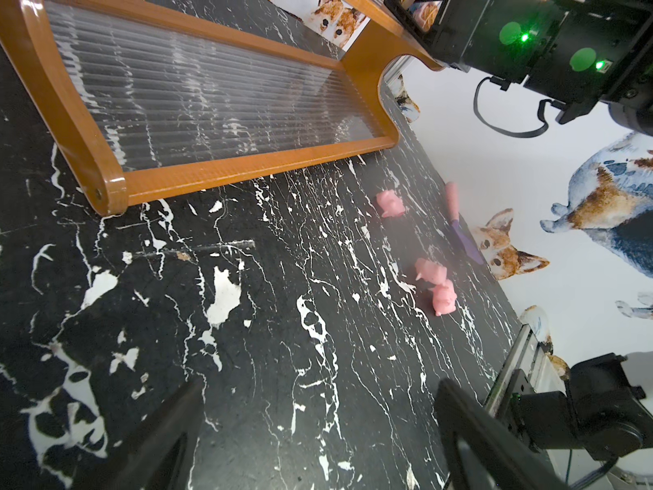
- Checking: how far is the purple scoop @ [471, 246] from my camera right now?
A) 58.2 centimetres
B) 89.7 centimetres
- A
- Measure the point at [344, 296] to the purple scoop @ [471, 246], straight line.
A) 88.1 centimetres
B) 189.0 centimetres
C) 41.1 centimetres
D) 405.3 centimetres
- C
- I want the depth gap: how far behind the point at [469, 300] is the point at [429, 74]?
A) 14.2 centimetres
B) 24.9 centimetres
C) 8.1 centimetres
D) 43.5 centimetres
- B
